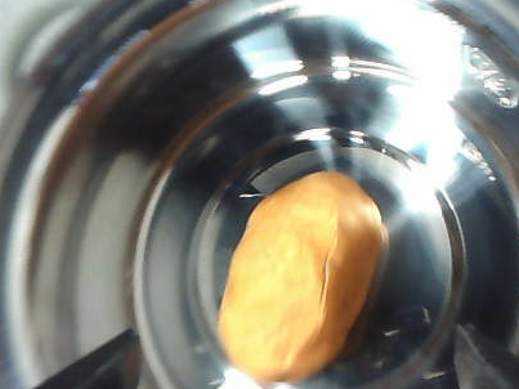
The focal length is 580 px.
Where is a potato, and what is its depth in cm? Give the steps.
Pixel: (308, 251)
Opposite edges: (265, 381), (334, 173)
Apparent size = √((334 − 265)² + (381 − 173)²) = 219 px
Actual size ≈ 8.6 cm
Depth = focal length × actual size / apparent size = 580 × 8.6 / 219 = 22.8 cm
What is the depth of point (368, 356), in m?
0.27
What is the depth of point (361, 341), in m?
0.27
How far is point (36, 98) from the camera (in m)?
0.23
